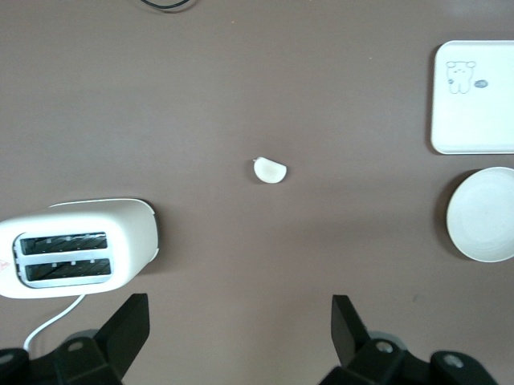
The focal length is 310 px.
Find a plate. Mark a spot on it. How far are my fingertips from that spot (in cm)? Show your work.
Where the fingertips would meet: pixel (239, 313), depth ≈ 16.4 cm
Plate: pixel (480, 208), depth ≈ 65.3 cm
Forward = object depth - fingertip depth = 65.3 - 16.4 = 48.9 cm
Right of the fingertips ≈ 47.9 cm
Down from the fingertips ≈ -3.6 cm
Total distance = sqrt(forward^2 + right^2 + down^2) = sqrt(48.9^2 + 47.9^2 + (-3.6)^2) = 68.5 cm
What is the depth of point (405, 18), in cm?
60.4
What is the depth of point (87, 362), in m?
0.099
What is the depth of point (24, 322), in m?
0.639
